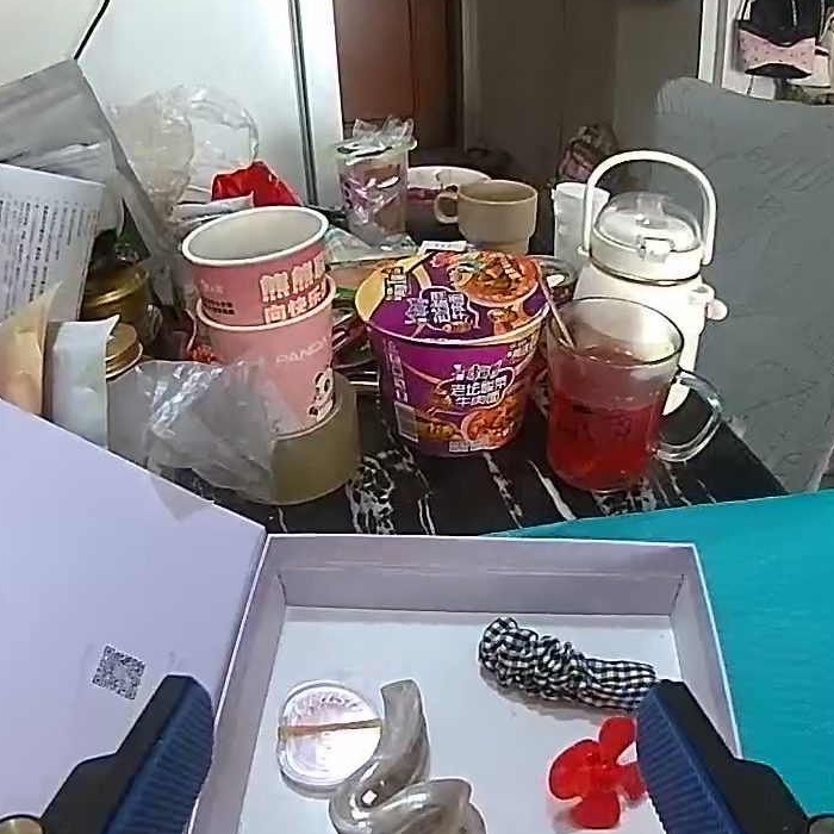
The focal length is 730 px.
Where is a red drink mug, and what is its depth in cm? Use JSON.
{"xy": [615, 352], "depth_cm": 43.6}
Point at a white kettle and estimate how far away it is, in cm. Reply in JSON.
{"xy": [648, 255], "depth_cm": 44.3}
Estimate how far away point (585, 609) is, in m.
0.383
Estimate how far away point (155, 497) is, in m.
0.338
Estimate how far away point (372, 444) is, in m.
0.529
